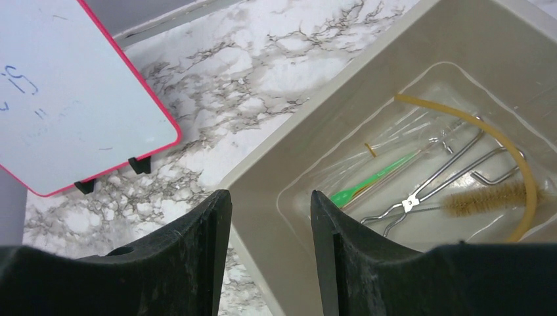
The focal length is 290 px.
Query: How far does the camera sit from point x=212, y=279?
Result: ~10.7 cm
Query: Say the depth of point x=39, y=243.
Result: ~61.5 cm
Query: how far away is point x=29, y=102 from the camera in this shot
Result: ~44.6 cm
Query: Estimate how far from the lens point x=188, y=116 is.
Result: ~49.3 cm
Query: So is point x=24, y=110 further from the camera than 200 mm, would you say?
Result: yes
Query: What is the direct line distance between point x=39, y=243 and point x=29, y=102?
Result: ~34.7 cm
